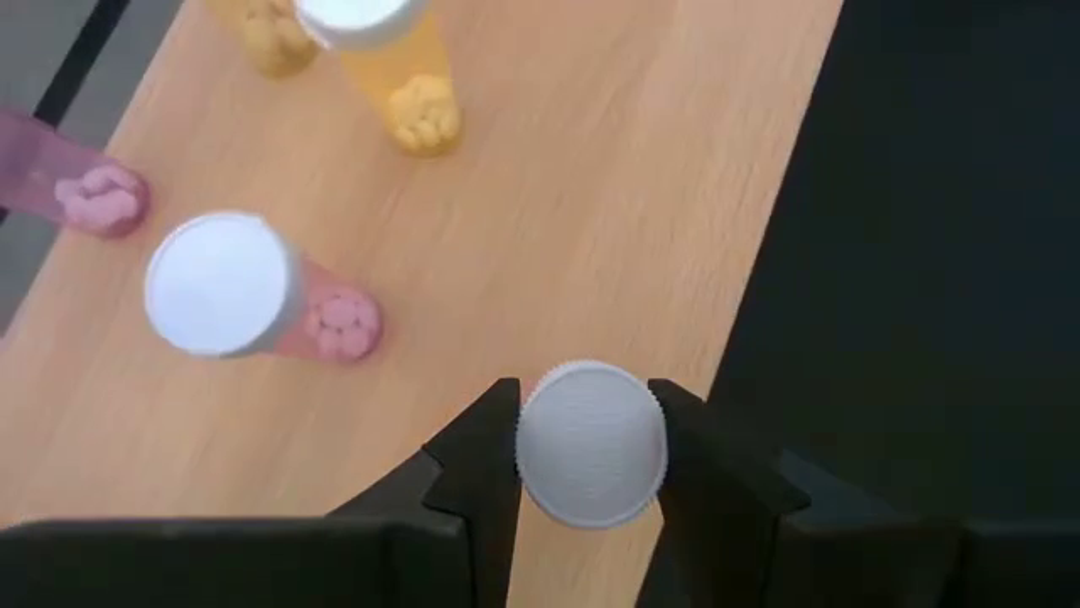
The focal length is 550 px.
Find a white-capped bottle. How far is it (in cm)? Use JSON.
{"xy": [588, 443], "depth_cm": 8.6}
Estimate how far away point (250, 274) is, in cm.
9.5
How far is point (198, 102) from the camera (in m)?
0.167
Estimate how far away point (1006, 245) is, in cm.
16.0
